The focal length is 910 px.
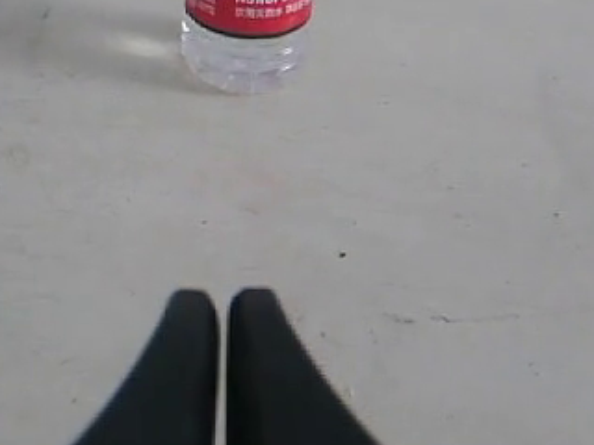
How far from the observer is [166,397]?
0.295 ft

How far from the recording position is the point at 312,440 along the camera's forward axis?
0.08m

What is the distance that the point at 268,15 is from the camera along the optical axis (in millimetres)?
416

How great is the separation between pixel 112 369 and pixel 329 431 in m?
0.25

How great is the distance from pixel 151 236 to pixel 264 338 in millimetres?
276

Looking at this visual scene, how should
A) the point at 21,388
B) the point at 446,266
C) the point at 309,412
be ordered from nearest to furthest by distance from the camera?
the point at 309,412 < the point at 21,388 < the point at 446,266

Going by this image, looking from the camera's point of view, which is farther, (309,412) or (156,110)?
(156,110)

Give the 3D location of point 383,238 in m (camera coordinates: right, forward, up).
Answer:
(0.036, 0.388, -0.006)

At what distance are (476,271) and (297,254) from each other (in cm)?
7.2

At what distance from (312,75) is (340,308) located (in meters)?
0.16

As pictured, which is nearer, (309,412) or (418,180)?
(309,412)

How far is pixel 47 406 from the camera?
31.1 centimetres

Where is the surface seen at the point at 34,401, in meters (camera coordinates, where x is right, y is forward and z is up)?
(-0.088, 0.312, -0.059)

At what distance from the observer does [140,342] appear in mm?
335

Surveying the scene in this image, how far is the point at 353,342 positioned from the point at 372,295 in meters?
0.02

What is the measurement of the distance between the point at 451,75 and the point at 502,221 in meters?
0.11

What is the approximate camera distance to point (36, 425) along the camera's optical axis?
30.6 centimetres

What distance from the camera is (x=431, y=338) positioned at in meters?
0.35

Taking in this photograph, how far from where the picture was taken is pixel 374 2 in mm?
534

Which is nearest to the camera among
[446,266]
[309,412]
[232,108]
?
[309,412]

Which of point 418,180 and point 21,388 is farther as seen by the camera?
point 418,180

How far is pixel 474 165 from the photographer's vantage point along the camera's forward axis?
0.43 meters

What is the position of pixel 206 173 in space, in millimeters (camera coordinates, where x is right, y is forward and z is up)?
(-40, 406, 22)
